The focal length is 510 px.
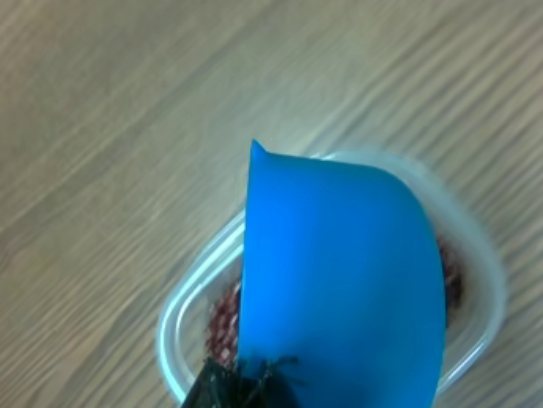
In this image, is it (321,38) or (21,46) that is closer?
(321,38)

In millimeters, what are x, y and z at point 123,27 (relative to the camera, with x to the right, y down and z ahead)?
(-103, -122, 351)

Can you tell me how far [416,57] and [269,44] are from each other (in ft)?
0.301

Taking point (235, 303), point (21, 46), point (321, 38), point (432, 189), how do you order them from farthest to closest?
point (21, 46), point (321, 38), point (235, 303), point (432, 189)

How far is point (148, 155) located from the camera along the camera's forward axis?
1.113 feet

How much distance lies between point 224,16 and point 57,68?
0.126m

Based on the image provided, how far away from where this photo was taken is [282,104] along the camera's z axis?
12.81 inches

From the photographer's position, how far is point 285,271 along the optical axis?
109 mm

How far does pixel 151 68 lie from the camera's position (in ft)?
1.128

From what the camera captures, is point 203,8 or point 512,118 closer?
point 512,118

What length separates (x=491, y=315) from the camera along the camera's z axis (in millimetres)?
226

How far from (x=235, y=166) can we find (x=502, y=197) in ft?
0.526

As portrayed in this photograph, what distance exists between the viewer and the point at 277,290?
10.8cm

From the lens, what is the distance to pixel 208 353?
0.276 m

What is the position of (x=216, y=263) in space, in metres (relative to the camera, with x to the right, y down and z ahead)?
(-0.027, 0.029, 0.250)

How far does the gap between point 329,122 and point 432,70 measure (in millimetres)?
68

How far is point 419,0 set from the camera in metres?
0.315
